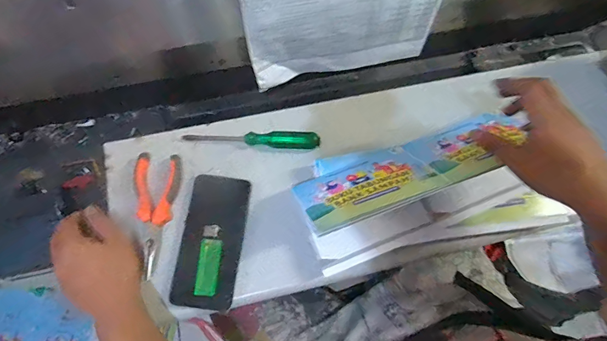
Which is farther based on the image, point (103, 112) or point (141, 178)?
point (103, 112)

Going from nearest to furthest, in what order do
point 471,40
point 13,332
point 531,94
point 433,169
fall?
point 531,94, point 433,169, point 471,40, point 13,332

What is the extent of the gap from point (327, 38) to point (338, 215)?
1.016 feet

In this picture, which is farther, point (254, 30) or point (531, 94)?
point (254, 30)

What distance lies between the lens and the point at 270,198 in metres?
0.486

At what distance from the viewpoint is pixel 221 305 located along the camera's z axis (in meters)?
0.436

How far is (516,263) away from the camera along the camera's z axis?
0.990 meters

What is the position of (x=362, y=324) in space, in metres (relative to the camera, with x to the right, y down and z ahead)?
(0.084, 0.219, 0.515)

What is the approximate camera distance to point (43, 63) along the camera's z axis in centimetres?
50.7

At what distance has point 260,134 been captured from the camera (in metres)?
0.493

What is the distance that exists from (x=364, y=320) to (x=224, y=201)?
26.1 cm

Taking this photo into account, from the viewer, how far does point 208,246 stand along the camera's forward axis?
0.443m

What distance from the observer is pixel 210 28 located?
0.577m

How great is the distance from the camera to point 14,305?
1056 millimetres

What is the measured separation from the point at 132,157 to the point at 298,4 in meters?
0.305

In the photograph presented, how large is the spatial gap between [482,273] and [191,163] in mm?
437

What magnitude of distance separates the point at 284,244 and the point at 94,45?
396 millimetres

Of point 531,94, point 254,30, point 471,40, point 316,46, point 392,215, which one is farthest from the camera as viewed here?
point 471,40

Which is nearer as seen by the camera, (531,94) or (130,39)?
(531,94)

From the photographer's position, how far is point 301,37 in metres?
0.549

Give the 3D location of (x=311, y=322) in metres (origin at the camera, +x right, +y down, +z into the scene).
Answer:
(0.012, 0.224, 0.535)

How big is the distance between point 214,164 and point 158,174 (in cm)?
7.3

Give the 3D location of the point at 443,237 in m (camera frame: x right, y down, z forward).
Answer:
(0.178, 0.086, 0.464)
